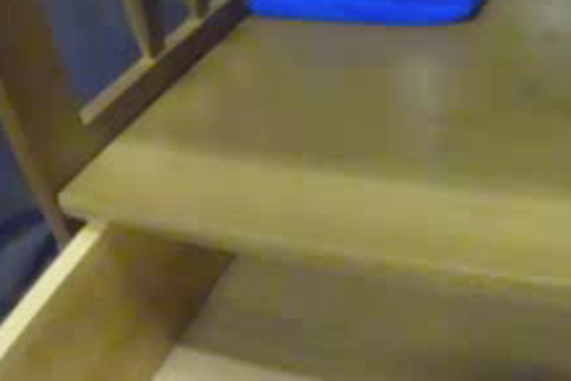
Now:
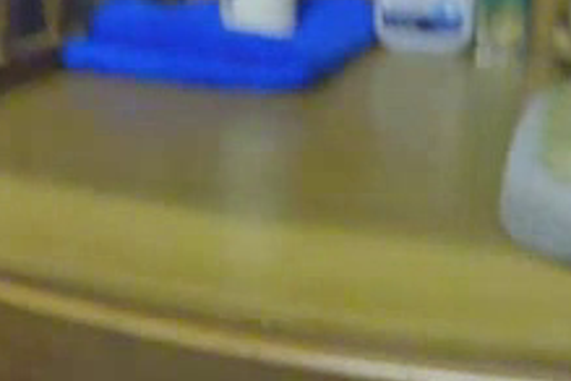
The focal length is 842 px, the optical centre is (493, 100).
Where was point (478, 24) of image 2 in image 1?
out of view
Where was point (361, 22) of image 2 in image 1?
out of view
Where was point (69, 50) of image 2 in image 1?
out of view
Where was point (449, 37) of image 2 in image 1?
out of view
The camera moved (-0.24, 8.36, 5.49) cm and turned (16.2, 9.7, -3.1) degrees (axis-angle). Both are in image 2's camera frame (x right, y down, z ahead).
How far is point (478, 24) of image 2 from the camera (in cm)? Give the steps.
Match in image 1: out of view, so can't triangulate
Estimated depth ≈ 51.7 cm
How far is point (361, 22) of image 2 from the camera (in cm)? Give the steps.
Match in image 1: out of view, so can't triangulate
Estimated depth ≈ 50.5 cm
